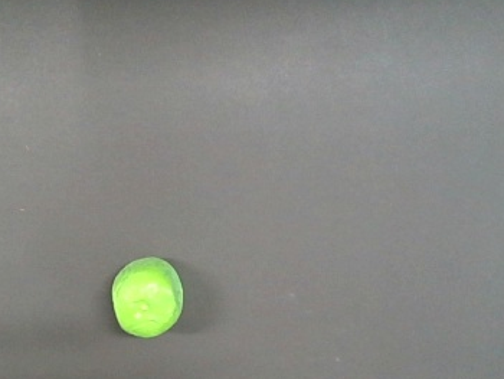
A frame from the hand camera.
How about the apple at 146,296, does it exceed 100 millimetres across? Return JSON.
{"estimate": false}

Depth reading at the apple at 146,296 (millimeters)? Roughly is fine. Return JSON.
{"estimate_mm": 517}

